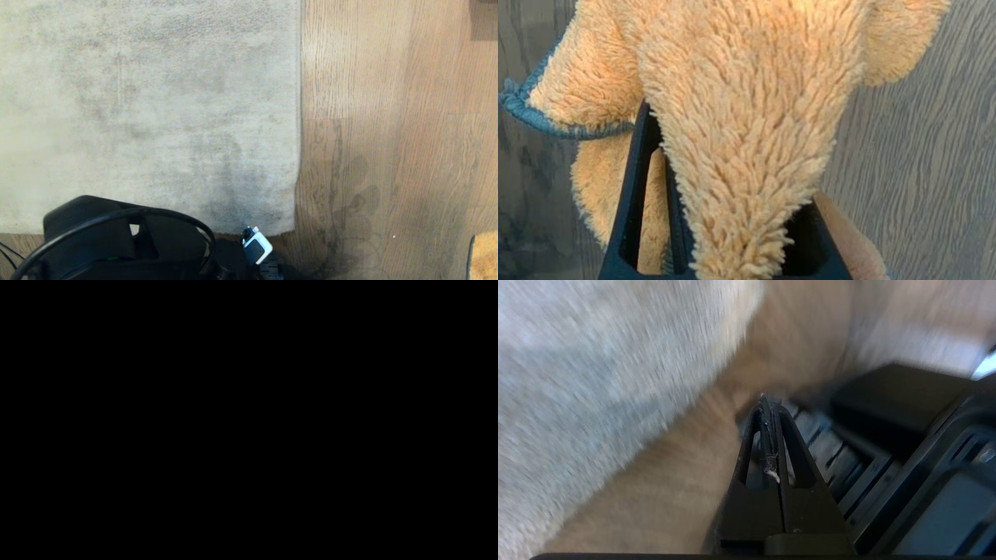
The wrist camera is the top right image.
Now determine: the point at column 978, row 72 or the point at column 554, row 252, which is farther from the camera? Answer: the point at column 554, row 252
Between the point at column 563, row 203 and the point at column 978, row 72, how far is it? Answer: 34.3 cm
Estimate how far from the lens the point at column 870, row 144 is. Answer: 44.4 cm
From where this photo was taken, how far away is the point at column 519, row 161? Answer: 45.8 cm
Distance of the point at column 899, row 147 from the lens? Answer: 44.5 cm
